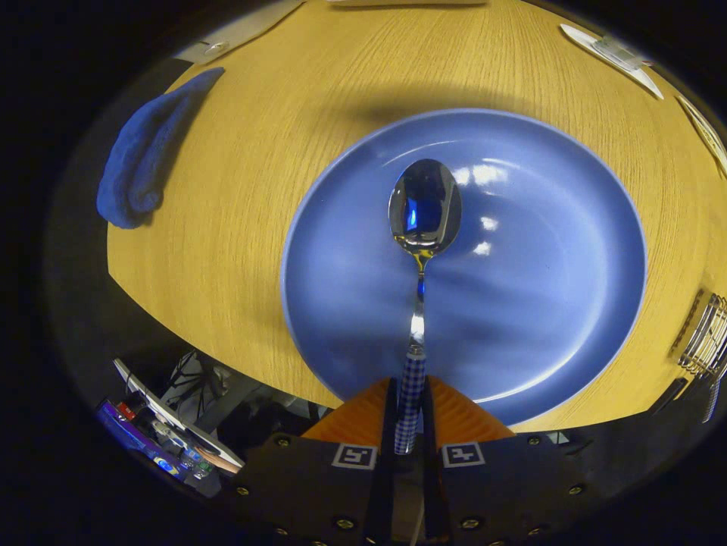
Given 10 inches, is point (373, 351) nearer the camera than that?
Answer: Yes
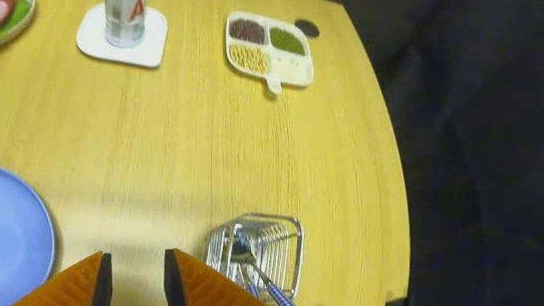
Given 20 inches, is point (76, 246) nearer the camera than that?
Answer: Yes
